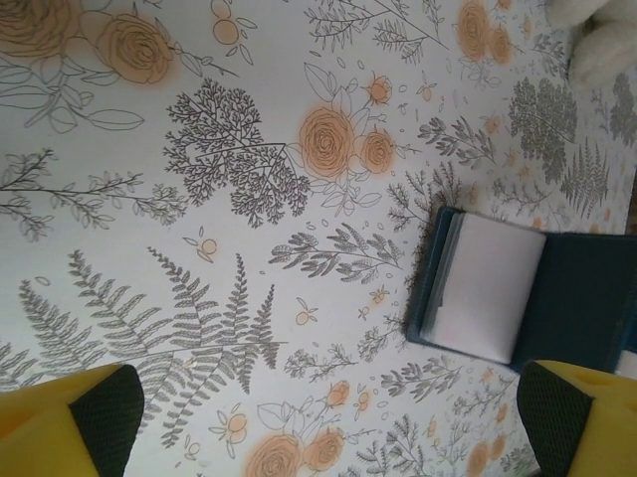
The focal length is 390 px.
1. If the gripper's lateral error is its position minus the grey inner pocket's, with rightward positive in the camera view, is that error positive or negative?
negative
2. If the camera pans steadily, which direction, left or right, makes the holder at (581, 308) drop out of view soonest?
left
